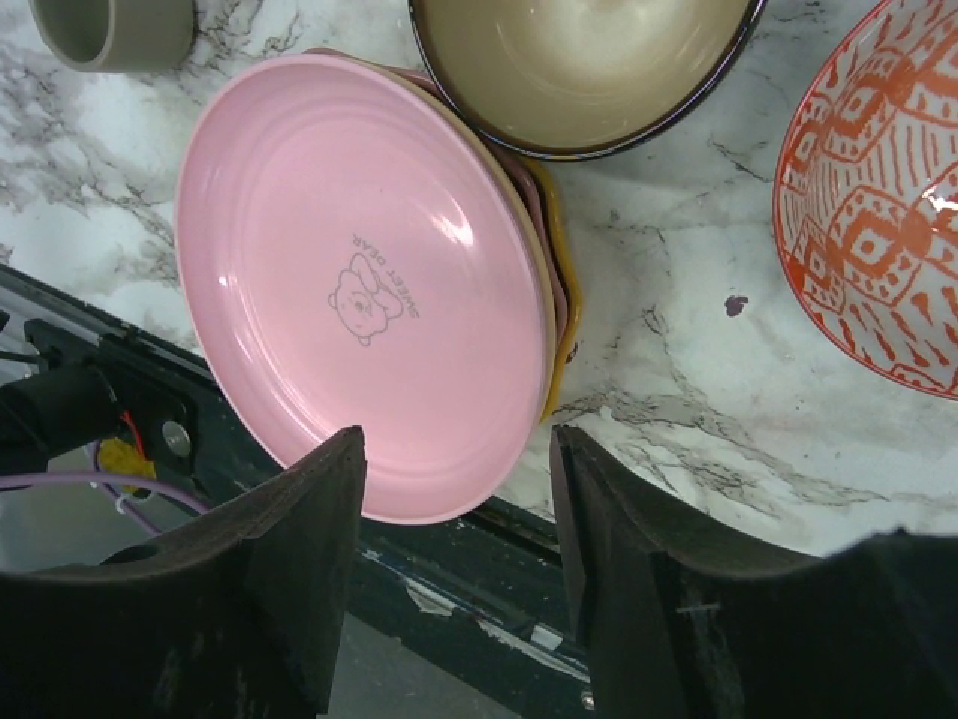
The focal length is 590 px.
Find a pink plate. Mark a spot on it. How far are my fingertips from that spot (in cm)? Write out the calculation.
Where the fingertips would meet: at (460, 441), depth: about 14.9 cm
Pink plate: at (357, 270), depth: about 26.0 cm
Forward = object depth - fingertip depth = 26.0 - 14.9 = 11.1 cm
Right of the fingertips: about -5.0 cm
Down from the fingertips: about -6.1 cm
Distance = sqrt(forward^2 + right^2 + down^2) = sqrt(11.1^2 + (-5.0)^2 + (-6.1)^2) = 13.6 cm
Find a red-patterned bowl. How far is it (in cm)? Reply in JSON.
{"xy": [865, 180], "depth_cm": 18.9}
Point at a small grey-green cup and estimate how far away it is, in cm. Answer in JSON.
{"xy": [160, 30], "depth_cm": 29.1}
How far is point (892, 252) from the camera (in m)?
0.192
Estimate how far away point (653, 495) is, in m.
0.097
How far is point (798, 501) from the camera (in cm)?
24.9
